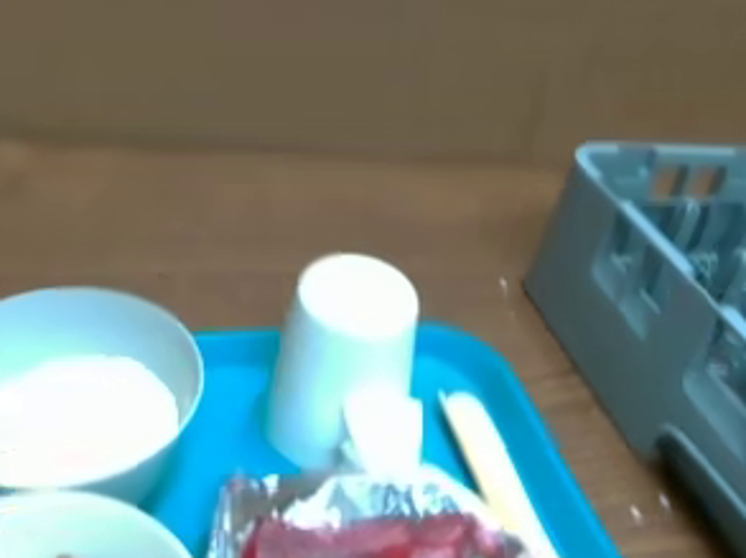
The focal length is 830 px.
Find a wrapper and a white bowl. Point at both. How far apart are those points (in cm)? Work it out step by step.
Wrapper: pixel (350, 551), depth ≈ 29.0 cm
White bowl: pixel (52, 526), depth ≈ 30.3 cm
Difference across the image ≈ 11.0 cm
Depth difference = 30.3 - 29.0 = 1.3 cm
Straight-line distance = √(difference across the image² + depth difference²) = √(11.0² + 1.3²) = 11.1 cm
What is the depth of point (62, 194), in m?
0.564
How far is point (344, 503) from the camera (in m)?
0.331
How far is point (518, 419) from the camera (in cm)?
43.7
